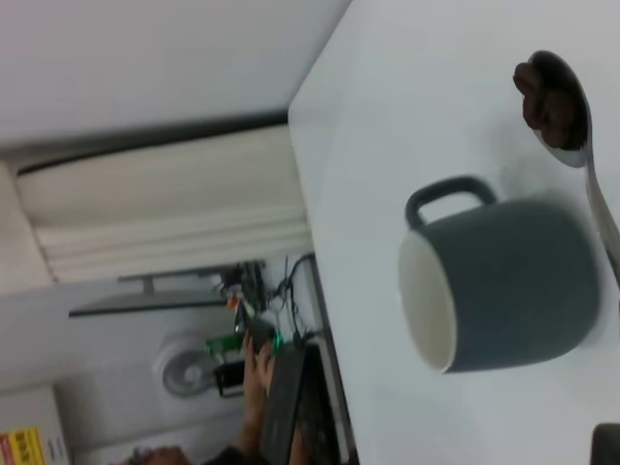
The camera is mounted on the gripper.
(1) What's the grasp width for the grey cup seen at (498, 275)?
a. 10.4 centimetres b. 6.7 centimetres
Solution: a
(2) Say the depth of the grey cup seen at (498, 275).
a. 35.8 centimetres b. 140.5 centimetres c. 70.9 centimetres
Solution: a
